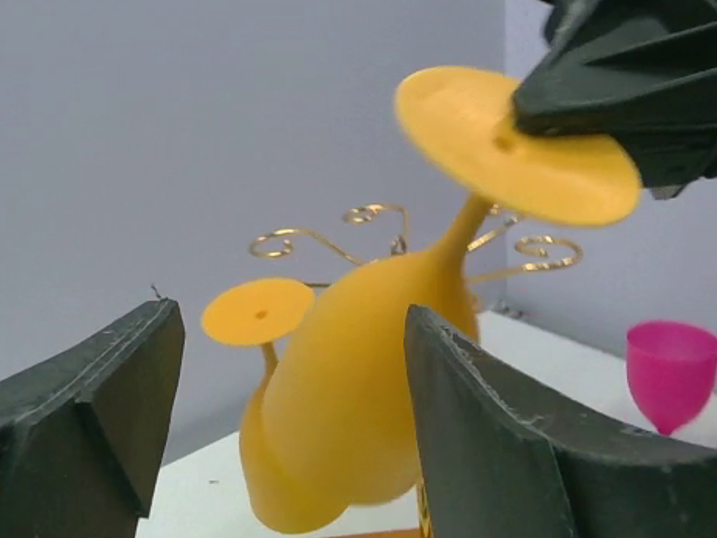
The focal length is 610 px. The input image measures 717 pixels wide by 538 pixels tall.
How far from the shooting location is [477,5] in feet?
3.060

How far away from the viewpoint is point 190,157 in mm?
712

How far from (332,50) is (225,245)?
295 mm

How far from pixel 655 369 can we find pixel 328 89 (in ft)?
1.673

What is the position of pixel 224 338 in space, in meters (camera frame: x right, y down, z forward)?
(-0.083, 0.043, 0.370)

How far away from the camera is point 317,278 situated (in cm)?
88.3

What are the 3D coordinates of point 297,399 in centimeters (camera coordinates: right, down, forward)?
(-2.4, 5.0, 23.6)

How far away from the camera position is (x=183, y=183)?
71.7 cm

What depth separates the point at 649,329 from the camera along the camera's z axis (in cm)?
66.2

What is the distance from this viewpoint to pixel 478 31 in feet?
3.113

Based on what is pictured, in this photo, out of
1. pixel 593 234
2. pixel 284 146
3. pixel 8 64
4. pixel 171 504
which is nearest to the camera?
pixel 8 64

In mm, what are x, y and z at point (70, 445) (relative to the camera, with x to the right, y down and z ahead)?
(-39, 24, 80)

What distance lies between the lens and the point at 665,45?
7.84 inches

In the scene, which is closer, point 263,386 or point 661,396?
point 263,386

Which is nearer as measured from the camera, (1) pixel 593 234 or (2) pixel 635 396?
(2) pixel 635 396

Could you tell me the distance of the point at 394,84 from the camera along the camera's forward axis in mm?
875

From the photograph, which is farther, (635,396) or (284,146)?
(284,146)

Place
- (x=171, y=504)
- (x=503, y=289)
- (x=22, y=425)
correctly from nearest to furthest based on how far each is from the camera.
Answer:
(x=22, y=425)
(x=171, y=504)
(x=503, y=289)

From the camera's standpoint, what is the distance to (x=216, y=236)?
76.5 cm

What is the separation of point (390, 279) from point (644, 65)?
0.359ft

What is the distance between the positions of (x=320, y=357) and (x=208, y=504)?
55.0cm

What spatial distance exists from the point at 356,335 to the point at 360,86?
0.679m
